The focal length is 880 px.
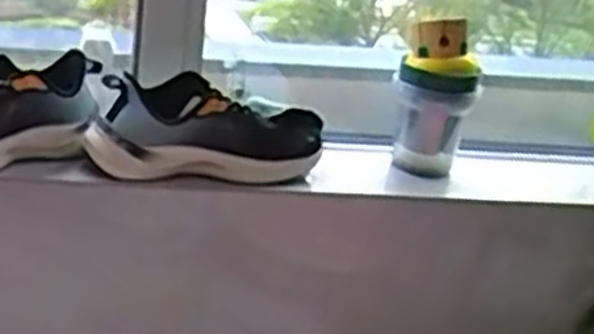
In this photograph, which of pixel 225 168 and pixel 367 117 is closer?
pixel 225 168

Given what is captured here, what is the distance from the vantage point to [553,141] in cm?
136.7

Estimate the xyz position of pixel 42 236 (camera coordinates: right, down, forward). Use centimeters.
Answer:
(-43.1, 11.7, 146.3)

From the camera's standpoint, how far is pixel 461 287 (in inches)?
49.83

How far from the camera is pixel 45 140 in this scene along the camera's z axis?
3.235ft

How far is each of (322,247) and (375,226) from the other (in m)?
0.11

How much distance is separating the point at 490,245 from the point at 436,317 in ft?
0.53

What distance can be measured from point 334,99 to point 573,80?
19.48 inches

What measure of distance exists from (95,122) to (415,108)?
40.6 cm

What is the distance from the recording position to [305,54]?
1.59 m

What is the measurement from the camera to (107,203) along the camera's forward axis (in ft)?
4.91

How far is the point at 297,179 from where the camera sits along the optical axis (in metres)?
1.05

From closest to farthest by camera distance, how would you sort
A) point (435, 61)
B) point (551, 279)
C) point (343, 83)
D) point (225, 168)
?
point (225, 168) < point (435, 61) < point (551, 279) < point (343, 83)

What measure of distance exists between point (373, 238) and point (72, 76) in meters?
0.53

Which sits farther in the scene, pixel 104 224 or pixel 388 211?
pixel 104 224

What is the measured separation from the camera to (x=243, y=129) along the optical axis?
1.00 m

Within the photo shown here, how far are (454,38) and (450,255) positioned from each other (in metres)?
0.33

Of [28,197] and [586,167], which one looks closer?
[586,167]

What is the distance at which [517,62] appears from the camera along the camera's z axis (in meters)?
1.63

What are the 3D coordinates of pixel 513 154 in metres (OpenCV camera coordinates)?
(0.307, -0.017, 1.291)

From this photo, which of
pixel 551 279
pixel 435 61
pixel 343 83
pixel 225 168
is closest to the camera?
pixel 225 168

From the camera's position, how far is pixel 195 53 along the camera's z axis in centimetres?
113.7

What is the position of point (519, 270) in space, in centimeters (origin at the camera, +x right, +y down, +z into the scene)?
(30.0, 14.0, 121.9)
